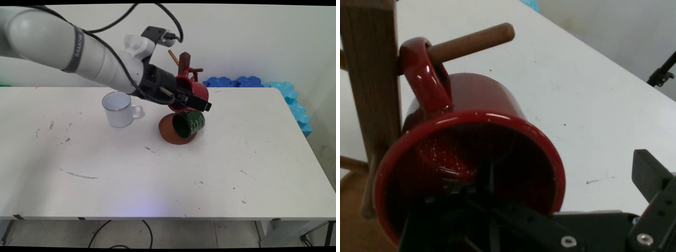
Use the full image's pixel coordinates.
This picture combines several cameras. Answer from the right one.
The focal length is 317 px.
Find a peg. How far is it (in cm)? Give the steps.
Position in the image: (471, 43)
Endpoints: (429, 56), (514, 30)
Span in the image = sqrt((514 - 429)^2 + (56 - 30)^2) = 89 px
Actual span: about 4.5 cm
Depth = focal length * actual span / span in the image = 317 * 4.5 / 89 = 16.0 cm
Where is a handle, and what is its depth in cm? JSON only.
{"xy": [424, 73], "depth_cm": 15.6}
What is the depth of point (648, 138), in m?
0.546
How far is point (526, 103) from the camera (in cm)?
52.2
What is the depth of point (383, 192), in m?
0.155
